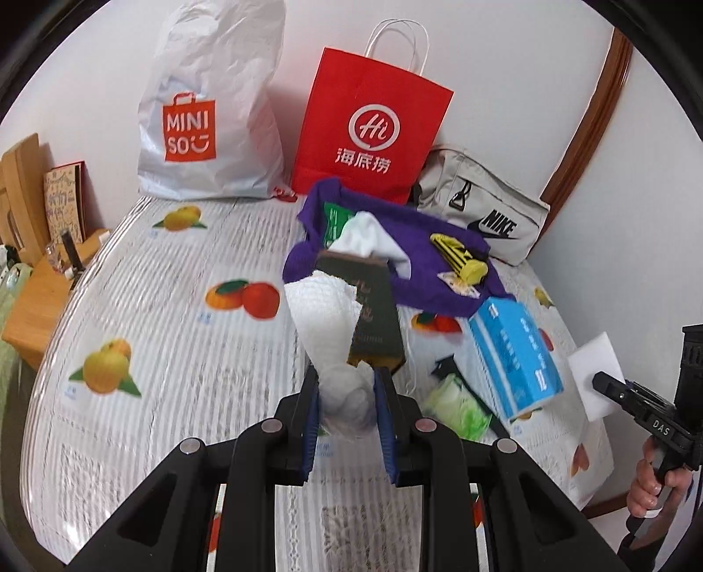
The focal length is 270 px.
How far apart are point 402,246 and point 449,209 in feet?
0.49

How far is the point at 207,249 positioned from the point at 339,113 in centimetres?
29.0

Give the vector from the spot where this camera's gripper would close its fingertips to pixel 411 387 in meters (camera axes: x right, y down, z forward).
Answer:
(0.069, 0.053, 0.145)

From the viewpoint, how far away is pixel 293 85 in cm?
37.8

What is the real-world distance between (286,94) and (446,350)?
0.52m

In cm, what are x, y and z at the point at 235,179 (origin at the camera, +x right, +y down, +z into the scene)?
(-16.8, -19.0, 35.2)

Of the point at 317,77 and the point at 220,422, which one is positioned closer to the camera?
the point at 220,422

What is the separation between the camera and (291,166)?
17.21 inches

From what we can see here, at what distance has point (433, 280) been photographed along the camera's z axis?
0.40 metres

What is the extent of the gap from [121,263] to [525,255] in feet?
2.59

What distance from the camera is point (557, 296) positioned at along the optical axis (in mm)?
632

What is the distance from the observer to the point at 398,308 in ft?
1.13

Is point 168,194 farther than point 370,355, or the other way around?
point 168,194

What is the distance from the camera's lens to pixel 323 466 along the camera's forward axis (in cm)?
19.7

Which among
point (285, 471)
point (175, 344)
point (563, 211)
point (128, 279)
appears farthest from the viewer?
point (563, 211)

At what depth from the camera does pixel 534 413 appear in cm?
29.5

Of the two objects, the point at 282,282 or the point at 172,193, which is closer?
the point at 282,282

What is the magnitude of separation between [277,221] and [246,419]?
290 mm

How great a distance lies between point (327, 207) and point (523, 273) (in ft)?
1.64

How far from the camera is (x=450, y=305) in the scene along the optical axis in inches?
13.85

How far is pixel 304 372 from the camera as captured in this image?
25.0 cm

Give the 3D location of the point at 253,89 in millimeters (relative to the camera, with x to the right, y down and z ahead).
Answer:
(-118, -274, 245)

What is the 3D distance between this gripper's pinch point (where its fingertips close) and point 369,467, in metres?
0.13

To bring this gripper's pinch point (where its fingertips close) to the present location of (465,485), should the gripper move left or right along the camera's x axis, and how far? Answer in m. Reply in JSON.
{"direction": "right", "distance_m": 0.029}

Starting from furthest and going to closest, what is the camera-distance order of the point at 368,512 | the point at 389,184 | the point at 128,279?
the point at 389,184 > the point at 128,279 > the point at 368,512

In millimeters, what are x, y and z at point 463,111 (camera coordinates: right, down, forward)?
(262, -436, 449)

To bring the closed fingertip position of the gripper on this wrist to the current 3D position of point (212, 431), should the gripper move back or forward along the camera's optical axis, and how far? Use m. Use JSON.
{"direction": "forward", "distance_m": 0.056}
